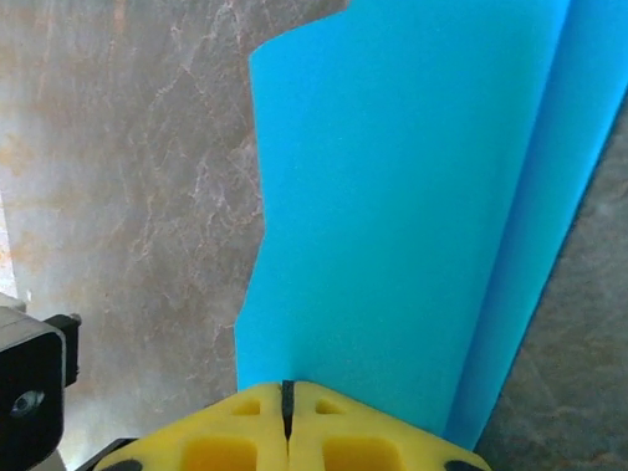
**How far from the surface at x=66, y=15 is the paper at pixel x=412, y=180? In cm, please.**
23.3

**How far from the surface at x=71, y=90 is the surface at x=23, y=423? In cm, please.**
18.1

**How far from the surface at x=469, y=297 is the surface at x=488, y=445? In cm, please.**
2.4

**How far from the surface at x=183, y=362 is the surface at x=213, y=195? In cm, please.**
7.0

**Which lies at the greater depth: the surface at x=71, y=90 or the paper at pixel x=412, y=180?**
surface at x=71, y=90

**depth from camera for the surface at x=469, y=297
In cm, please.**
7.3

